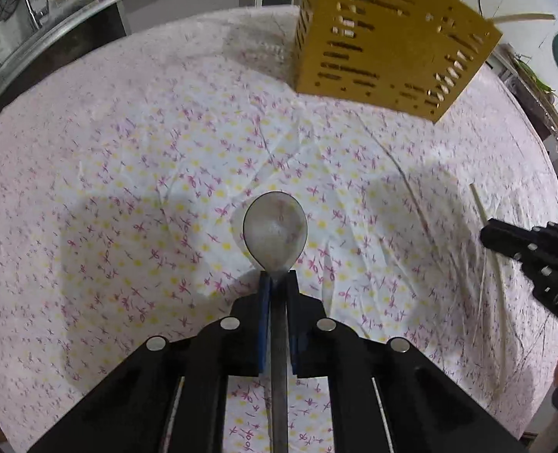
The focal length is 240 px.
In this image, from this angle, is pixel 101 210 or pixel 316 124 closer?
pixel 101 210

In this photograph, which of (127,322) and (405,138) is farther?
(405,138)

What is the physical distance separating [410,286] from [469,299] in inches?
2.94

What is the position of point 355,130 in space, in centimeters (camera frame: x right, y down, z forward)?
(5.9, -7.3, 16.6)

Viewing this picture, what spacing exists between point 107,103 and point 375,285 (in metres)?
0.25

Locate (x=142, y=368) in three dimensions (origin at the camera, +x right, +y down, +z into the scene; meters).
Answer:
(-0.040, 0.042, 0.052)

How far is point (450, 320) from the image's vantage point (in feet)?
0.46

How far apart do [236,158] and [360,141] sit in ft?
0.30

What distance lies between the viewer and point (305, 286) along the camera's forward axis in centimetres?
13.3

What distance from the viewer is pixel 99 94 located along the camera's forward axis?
14.3cm

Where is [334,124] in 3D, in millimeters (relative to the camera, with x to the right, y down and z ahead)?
(42, -77, 164)

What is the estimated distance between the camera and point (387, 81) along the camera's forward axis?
0.491 ft

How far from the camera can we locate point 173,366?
0.205 ft

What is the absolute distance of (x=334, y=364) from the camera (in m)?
0.06

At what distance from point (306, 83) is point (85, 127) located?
0.18 meters

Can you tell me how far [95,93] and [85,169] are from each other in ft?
0.28

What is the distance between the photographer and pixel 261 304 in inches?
3.55

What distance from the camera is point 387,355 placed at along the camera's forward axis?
6.2 centimetres

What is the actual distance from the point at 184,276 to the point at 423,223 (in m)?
0.17

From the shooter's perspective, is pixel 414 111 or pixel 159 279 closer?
pixel 159 279

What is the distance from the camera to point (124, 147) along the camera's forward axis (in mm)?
135
